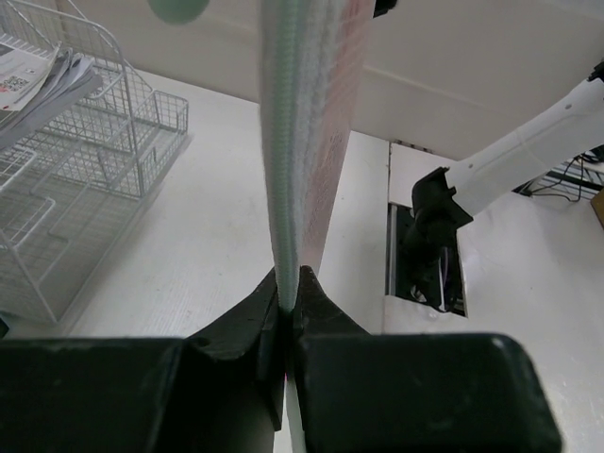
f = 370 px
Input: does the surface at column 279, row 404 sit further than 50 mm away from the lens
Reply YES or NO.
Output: YES.
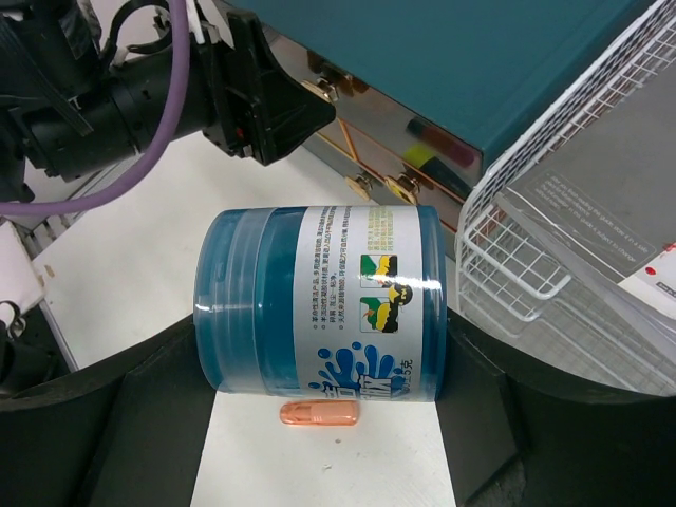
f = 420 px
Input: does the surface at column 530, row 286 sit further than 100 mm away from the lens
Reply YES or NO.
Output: YES.
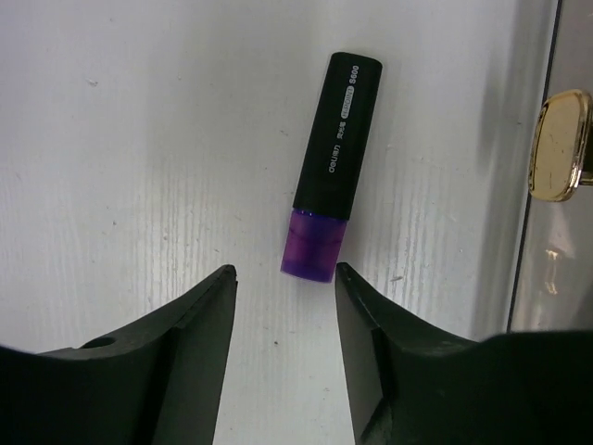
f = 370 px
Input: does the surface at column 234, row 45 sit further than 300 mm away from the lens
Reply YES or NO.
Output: NO.
